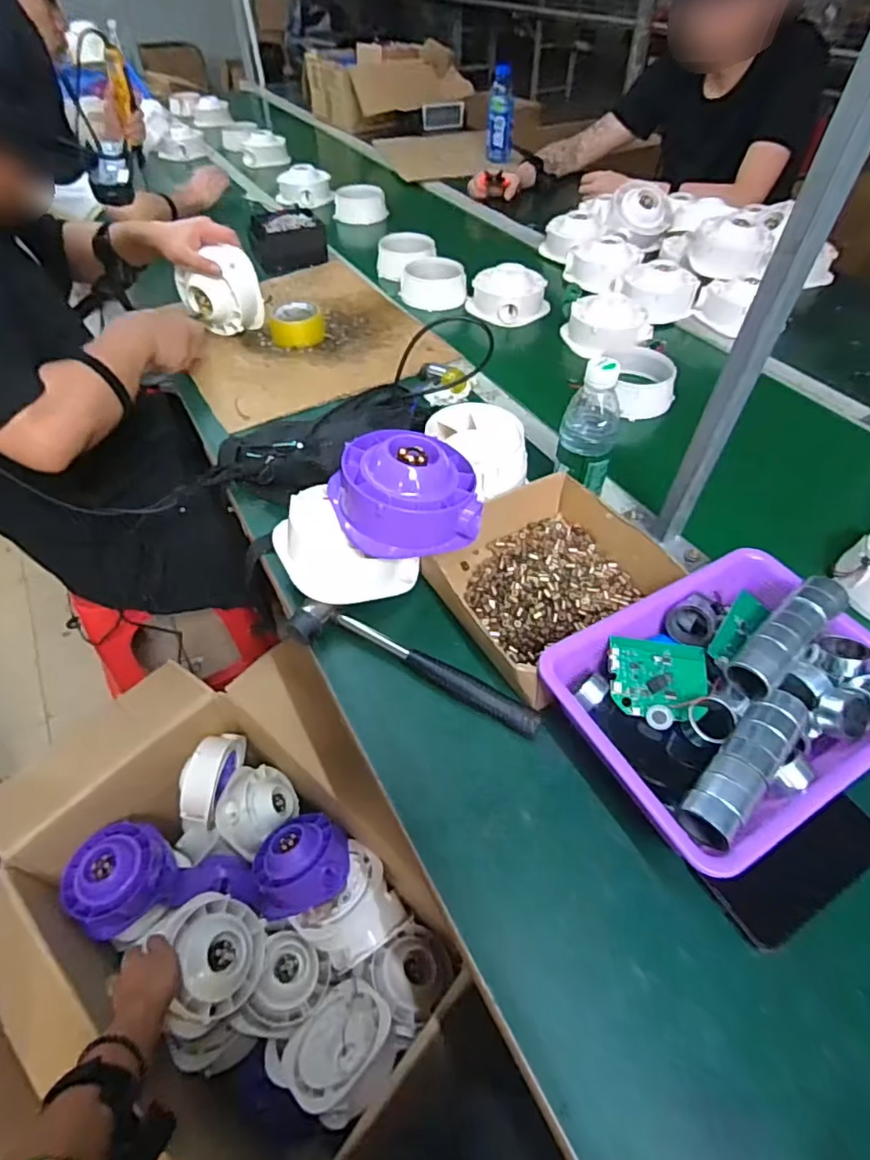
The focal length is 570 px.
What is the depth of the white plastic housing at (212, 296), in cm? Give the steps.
Edge pixels: (222, 244), (222, 336)
Real span ≈ 15.4 cm
Span in pixels = 336 − 244 = 92 px
Distance from the camera = focal length × real span ÷ span in pixels = 570 × 15.4 ÷ 92 = 95.4 cm
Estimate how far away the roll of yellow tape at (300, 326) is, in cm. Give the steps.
Edge pixels: (267, 326), (326, 326)
Real span ≈ 10.2 cm
Span in pixels = 326 − 267 = 59 px
Distance from the camera = focal length × real span ÷ span in pixels = 570 × 10.2 ÷ 59 = 98.5 cm
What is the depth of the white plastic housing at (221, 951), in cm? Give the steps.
Edge pixels: (214, 894), (214, 1023)
Real span ≈ 16.5 cm
Span in pixels = 1023 − 894 = 129 px
Distance from the camera = focal length × real span ÷ span in pixels = 570 × 16.5 ÷ 129 = 72.9 cm
